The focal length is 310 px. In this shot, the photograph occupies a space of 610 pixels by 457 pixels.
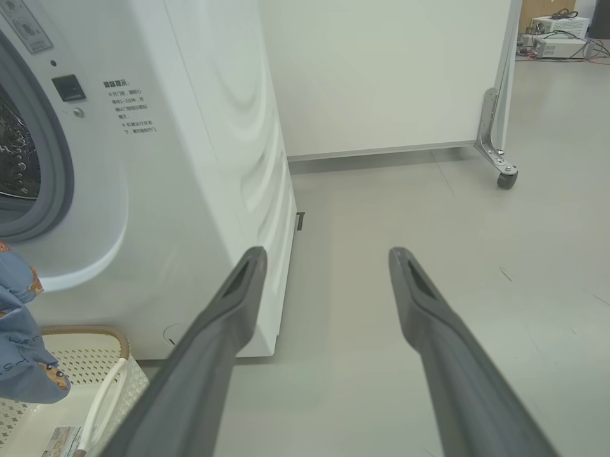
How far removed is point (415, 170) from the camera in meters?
1.054

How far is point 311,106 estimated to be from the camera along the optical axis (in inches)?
38.09

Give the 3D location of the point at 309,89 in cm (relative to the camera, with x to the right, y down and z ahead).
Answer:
(0.7, -40.0, 93.9)

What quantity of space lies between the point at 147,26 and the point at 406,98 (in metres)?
0.839

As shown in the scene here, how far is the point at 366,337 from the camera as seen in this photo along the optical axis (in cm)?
55.9

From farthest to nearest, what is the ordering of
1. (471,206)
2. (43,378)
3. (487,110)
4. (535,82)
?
(535,82) > (487,110) > (471,206) > (43,378)

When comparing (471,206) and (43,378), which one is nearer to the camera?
(43,378)

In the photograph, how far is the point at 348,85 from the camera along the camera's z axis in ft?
3.036

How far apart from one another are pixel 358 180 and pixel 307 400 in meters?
0.738

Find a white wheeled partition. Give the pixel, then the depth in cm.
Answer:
[499,127], 97.2 cm

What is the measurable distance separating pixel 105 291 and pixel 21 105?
233mm

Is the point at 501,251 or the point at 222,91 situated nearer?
the point at 222,91

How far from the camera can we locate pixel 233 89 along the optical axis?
0.424m

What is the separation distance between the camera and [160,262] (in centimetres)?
37.9

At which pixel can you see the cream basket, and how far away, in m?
(93,374), 0.511 m

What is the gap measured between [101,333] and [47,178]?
0.245 meters

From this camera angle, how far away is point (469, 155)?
1088 millimetres

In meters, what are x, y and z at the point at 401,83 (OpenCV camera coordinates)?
(0.269, -0.412, 0.915)

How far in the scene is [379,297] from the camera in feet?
2.075
